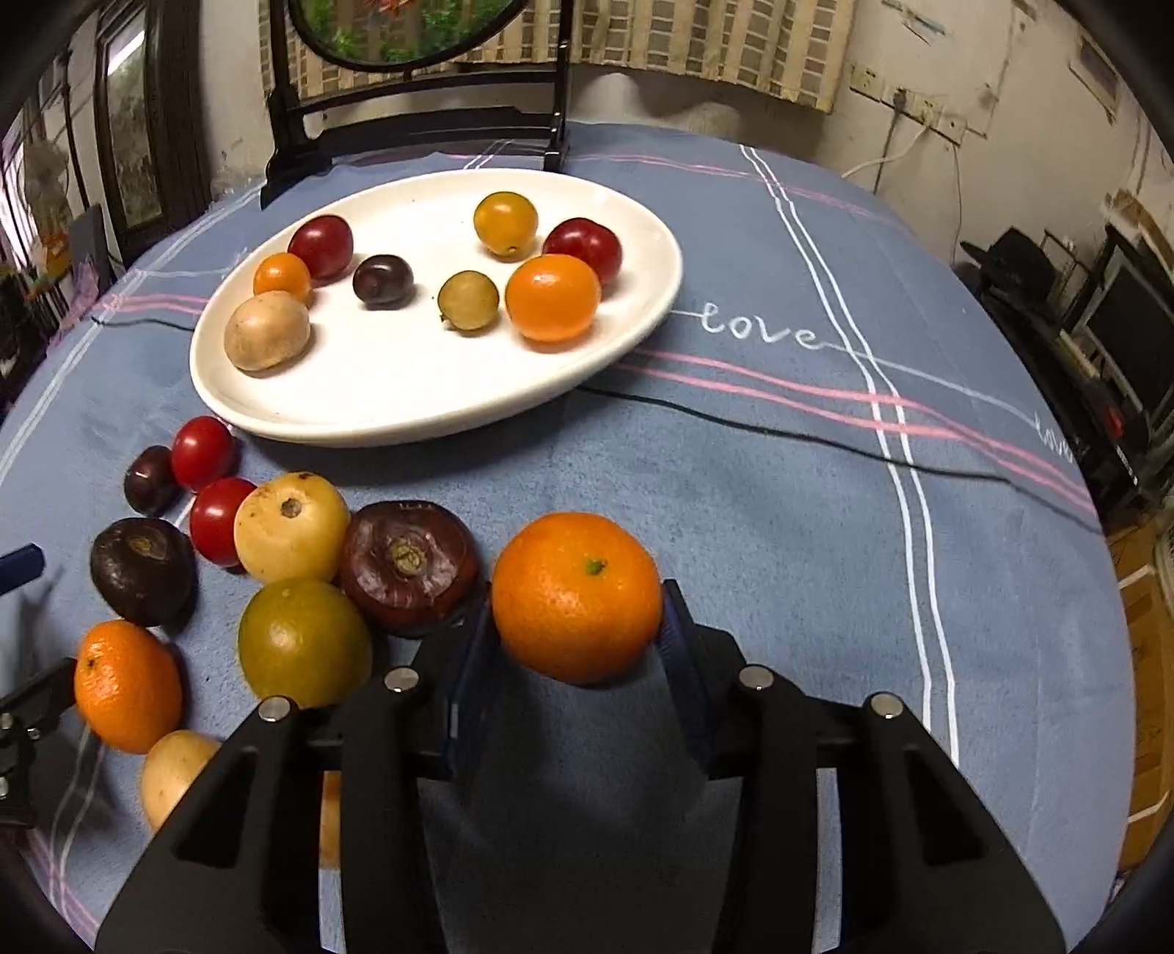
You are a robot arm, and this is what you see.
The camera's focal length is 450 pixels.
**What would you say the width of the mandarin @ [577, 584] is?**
1.6 inches

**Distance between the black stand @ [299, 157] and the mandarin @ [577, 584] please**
24.0 inches

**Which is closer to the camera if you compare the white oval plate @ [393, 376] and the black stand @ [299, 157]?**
the white oval plate

